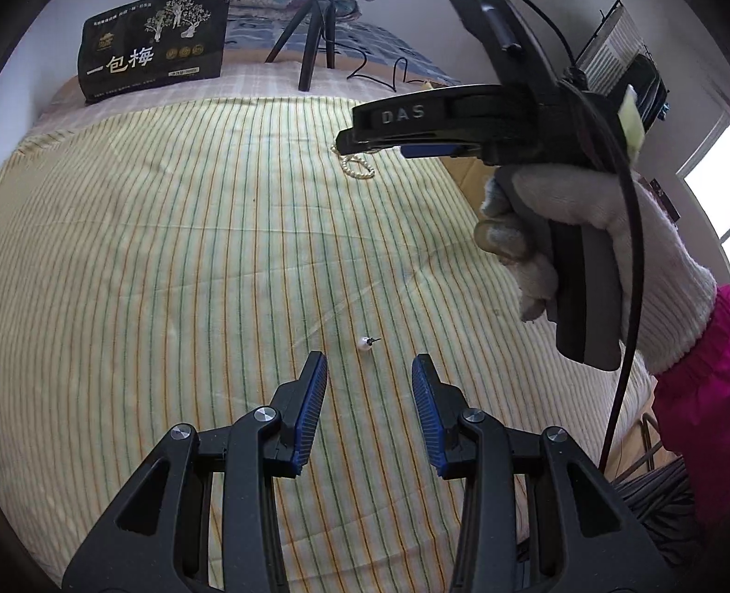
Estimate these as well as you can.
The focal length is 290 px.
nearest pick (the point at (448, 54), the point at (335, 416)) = point at (335, 416)
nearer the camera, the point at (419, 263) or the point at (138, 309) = point at (138, 309)
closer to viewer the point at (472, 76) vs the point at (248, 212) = point at (248, 212)
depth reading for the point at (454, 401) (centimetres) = 8.3
